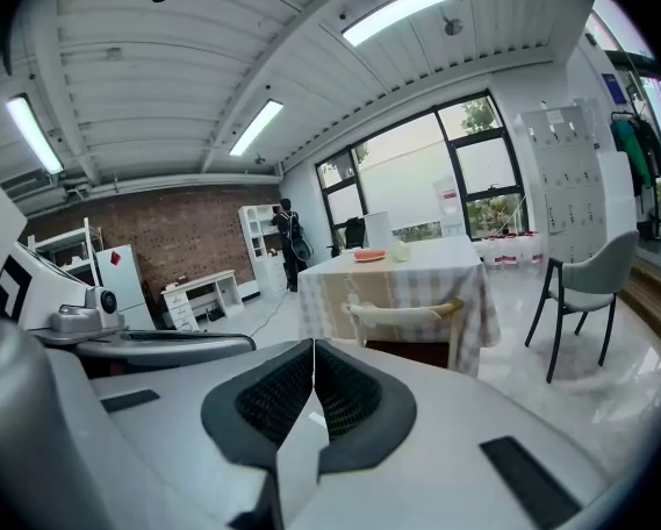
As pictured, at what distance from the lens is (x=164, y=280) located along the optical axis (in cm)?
225.0

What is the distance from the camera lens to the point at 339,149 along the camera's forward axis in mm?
3111

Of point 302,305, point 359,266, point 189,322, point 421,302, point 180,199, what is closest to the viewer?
point 421,302

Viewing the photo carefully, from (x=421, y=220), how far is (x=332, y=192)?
6.171 ft

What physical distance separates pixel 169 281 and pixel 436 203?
15.287 ft

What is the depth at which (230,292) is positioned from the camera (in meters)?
2.916

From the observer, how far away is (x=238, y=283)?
10.822 feet

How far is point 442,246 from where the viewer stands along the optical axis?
0.738 metres

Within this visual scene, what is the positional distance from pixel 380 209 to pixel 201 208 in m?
3.418

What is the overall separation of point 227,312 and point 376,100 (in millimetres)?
4333

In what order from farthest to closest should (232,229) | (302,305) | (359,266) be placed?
(232,229)
(302,305)
(359,266)

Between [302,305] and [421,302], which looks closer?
[421,302]

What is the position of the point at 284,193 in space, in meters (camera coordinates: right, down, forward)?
(-1.137, -1.770, 4.001)

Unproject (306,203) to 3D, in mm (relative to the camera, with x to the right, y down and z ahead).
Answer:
(-537, -1366, 3723)

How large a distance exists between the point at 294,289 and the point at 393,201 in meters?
2.472

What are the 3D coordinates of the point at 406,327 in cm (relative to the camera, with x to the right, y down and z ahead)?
(29.6, 24.3, 64.1)

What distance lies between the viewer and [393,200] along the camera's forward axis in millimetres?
2895

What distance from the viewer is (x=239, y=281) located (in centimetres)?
332.0

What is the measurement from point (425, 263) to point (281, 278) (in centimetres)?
316.0

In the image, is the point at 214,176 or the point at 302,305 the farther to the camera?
the point at 214,176

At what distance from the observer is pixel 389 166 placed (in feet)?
8.992

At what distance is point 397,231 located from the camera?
3009mm

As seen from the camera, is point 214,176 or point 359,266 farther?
point 214,176
